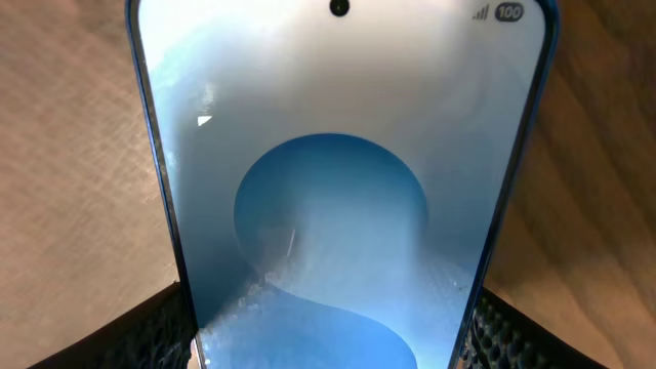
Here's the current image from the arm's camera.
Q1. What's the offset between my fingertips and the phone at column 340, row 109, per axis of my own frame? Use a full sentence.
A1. Along the gripper's own axes, the phone is offset from the fingertips by 0.3cm right, 5.6cm up and 0.4cm back.

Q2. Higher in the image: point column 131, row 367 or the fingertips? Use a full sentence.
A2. In the image, the fingertips appear higher than point column 131, row 367.

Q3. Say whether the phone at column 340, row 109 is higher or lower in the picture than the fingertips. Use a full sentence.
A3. The phone at column 340, row 109 is higher in the picture.

